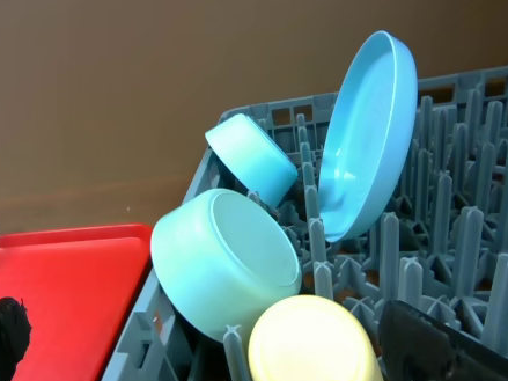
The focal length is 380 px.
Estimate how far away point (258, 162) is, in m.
0.39
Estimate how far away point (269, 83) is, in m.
0.56
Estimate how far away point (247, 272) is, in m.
0.24
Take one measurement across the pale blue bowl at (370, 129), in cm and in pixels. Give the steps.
Physical size ≈ 15.8 cm
Edges: (338, 239), (397, 40)
Apparent size = √((397 - 338)² + (239 - 40)²) = 208 px
